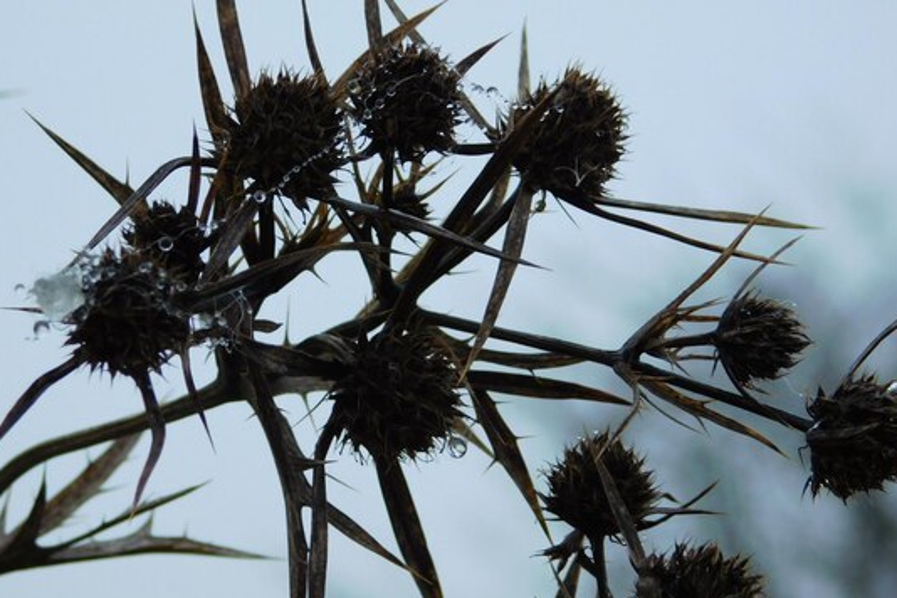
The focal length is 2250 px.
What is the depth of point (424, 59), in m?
0.23
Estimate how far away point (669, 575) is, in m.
0.22
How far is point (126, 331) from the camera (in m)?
0.19
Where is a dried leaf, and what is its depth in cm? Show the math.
Location: (652, 229)
Edges: (560, 197), (768, 261)
Span in the image = √((768 - 560)² + (261 - 197)²) = 218 px
True span ≈ 2.2 cm
Depth = focal length × true span / span in the image = 2250 × 2.2 / 218 = 22.7 cm
